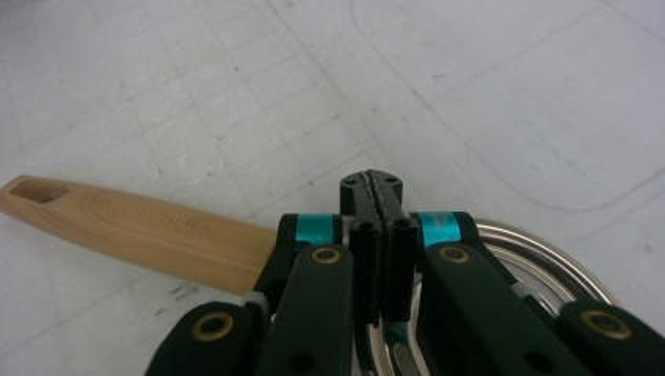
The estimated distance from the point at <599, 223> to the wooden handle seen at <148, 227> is 147 mm.
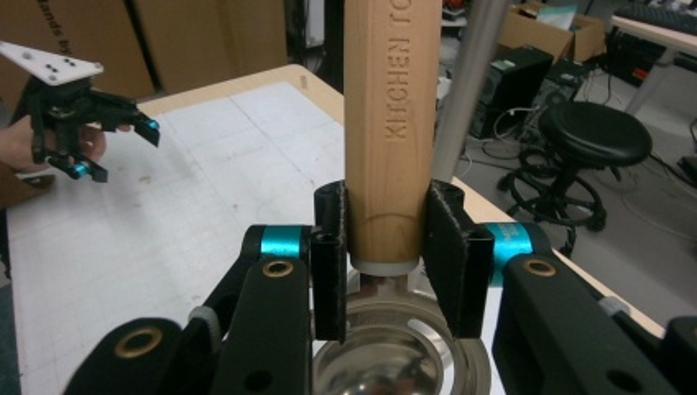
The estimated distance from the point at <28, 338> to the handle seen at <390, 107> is 467 mm.
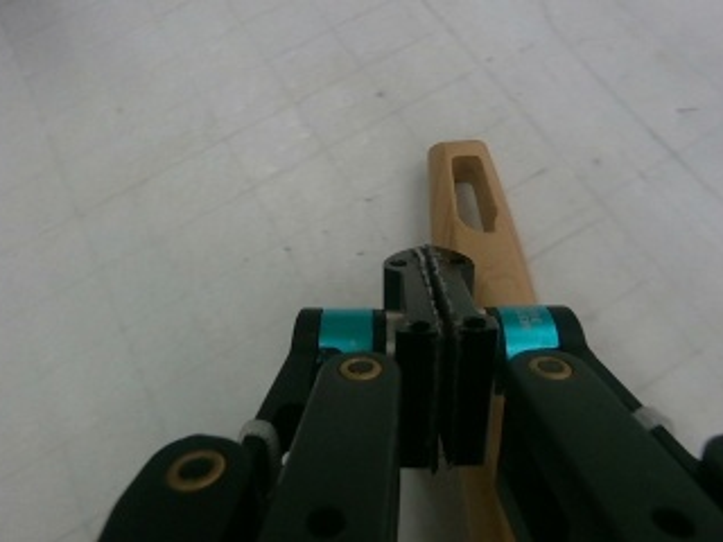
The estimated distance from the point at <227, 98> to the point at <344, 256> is 66 mm.
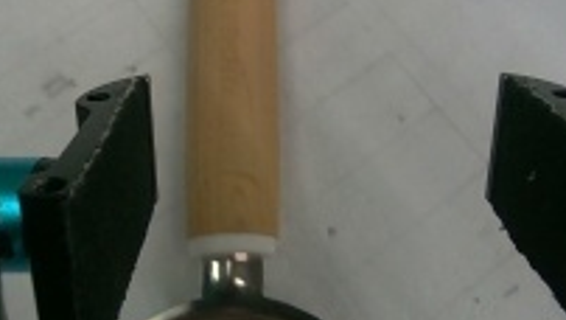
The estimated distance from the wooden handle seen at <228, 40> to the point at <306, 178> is 40 mm.
